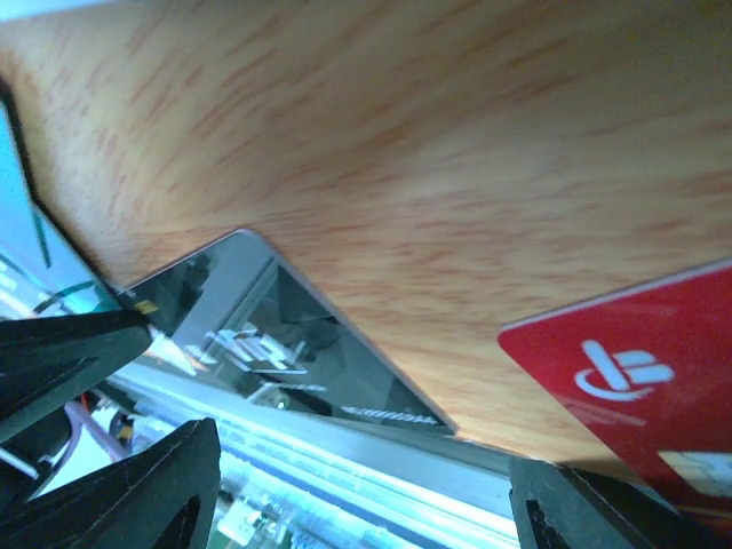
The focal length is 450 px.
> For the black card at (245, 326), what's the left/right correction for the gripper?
Left: 2.6 centimetres
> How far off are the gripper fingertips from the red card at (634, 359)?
6.2 centimetres
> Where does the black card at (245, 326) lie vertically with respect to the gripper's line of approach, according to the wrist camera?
Up: 2.0 centimetres
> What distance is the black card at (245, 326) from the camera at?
9.5 centimetres
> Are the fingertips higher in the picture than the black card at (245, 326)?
No
